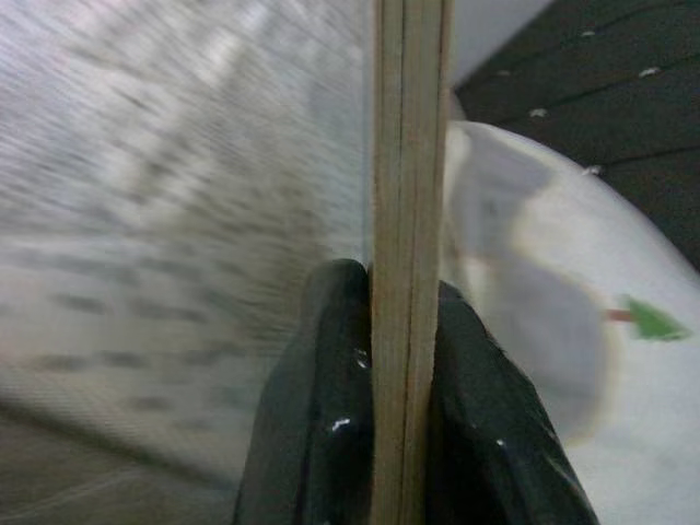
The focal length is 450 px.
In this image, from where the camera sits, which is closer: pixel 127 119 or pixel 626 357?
pixel 127 119

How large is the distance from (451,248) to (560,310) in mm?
165

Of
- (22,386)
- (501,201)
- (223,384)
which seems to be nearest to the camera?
(22,386)

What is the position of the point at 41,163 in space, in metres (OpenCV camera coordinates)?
(-0.101, -0.032, 0.145)

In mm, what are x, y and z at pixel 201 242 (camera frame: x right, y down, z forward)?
(-63, -8, 185)

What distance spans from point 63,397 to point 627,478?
297mm

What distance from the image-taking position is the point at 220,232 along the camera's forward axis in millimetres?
198

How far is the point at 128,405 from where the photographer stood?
128 millimetres

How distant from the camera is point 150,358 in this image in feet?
0.460

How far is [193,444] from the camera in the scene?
0.138m

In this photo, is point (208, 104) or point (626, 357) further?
point (626, 357)

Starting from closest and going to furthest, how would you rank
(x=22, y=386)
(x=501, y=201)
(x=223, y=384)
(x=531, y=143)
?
(x=22, y=386), (x=223, y=384), (x=501, y=201), (x=531, y=143)

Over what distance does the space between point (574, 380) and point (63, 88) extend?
344mm

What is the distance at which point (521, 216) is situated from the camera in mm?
454

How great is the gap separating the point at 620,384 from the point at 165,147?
318 mm

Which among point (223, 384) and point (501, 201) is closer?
point (223, 384)

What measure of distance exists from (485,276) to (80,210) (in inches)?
14.77

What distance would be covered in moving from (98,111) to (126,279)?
0.076m

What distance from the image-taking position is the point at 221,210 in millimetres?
206

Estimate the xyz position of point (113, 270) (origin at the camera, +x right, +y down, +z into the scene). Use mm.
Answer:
(-78, 3, 146)

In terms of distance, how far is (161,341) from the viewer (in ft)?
0.479

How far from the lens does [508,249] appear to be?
17.29 inches

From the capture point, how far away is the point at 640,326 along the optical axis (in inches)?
13.16
